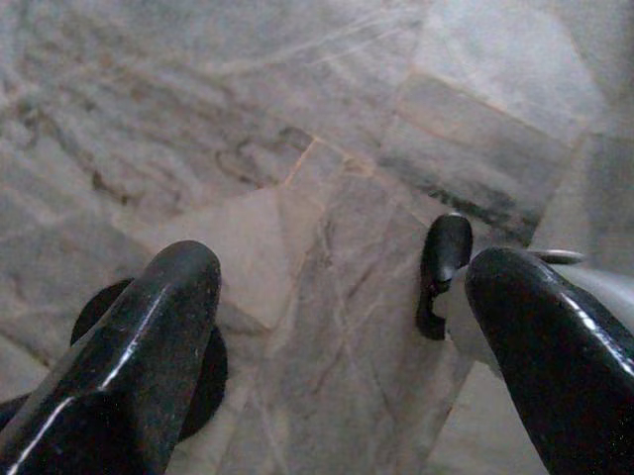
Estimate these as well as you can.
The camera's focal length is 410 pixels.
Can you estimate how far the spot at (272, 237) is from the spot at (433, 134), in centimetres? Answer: ~31.0 centimetres.
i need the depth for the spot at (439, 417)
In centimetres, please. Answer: ~66.4 centimetres.
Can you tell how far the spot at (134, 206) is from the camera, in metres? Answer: ~0.712 metres.
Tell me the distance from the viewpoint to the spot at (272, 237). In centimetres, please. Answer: ~68.0 centimetres.
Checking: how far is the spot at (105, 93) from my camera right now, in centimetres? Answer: ~70.9 centimetres.
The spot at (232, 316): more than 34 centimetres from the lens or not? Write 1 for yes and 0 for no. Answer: 1
